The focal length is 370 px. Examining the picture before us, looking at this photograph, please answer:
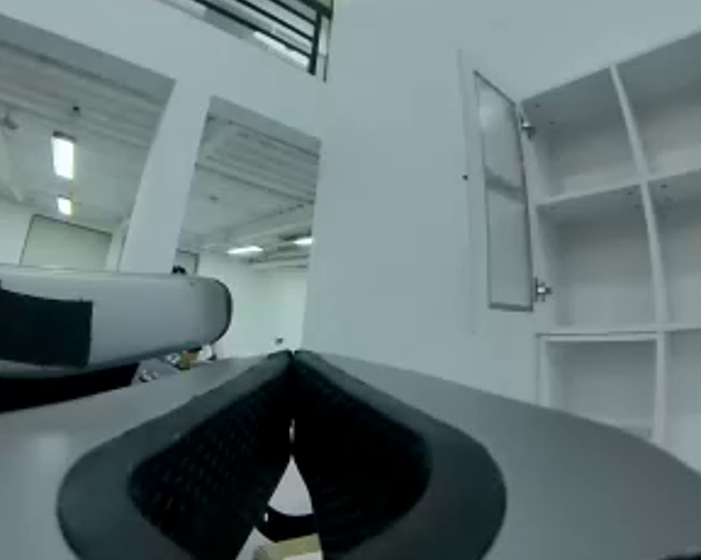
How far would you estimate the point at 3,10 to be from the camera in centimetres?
97.4

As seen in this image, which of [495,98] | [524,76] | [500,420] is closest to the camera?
[500,420]

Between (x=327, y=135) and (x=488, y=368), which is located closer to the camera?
(x=488, y=368)

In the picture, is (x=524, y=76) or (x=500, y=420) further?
(x=524, y=76)

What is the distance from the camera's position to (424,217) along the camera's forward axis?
1519 millimetres

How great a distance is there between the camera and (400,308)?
1.564m

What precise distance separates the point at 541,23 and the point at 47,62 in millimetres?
2991

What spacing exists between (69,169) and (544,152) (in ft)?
12.341

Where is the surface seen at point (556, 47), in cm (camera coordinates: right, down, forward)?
(77.7, -77.9, 107.7)

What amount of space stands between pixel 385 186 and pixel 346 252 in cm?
39.4

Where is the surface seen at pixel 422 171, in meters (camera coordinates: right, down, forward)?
(0.323, -0.461, 1.557)

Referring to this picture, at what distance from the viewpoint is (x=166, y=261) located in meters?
1.607

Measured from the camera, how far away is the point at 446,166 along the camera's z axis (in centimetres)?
145.9

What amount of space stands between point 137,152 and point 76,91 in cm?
92.9

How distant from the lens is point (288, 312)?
548.5 cm

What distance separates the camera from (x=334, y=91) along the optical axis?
7.243 feet

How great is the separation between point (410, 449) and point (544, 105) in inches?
45.99

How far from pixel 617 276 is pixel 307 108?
1.910 m

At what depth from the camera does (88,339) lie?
0.285ft

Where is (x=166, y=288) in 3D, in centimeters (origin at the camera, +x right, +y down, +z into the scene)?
(-5.2, 0.4, 9.8)

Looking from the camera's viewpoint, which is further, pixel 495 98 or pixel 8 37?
pixel 8 37

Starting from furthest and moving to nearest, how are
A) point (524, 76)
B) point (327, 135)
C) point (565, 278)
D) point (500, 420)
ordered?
point (327, 135) → point (524, 76) → point (565, 278) → point (500, 420)

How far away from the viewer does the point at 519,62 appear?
119.5 centimetres
